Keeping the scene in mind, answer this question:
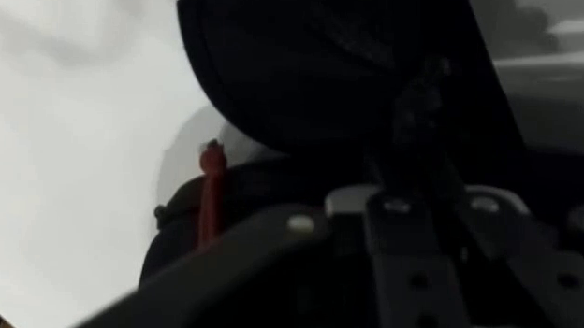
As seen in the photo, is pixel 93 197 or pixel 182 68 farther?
pixel 93 197

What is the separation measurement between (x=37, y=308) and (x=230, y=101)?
12.70 inches

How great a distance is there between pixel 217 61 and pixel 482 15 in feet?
0.254

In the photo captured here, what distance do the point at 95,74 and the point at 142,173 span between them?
5.8cm

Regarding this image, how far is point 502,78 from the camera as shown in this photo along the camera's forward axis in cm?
21.2

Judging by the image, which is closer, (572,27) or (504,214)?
(504,214)

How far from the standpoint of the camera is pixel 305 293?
124 millimetres

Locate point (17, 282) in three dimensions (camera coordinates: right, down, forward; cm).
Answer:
(-16.9, 7.2, 42.6)

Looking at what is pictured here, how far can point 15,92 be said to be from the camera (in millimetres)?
275

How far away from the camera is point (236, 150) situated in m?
0.260

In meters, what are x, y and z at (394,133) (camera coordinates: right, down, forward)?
(0.024, -0.008, 0.164)

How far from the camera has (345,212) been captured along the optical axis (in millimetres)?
135

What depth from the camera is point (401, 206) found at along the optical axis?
0.129 m

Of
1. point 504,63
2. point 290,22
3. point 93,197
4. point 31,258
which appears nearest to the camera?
point 290,22

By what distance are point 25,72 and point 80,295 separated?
0.630ft

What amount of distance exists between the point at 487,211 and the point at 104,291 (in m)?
0.317

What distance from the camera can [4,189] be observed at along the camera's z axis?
337 mm

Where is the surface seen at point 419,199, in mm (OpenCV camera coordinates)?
(24, 7, 133)

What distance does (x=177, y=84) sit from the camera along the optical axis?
248 mm

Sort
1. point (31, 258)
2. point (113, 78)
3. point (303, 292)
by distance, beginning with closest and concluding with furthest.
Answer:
point (303, 292) < point (113, 78) < point (31, 258)

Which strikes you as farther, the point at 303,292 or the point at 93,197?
the point at 93,197

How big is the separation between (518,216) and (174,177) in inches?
7.48

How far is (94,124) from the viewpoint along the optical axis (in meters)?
0.278
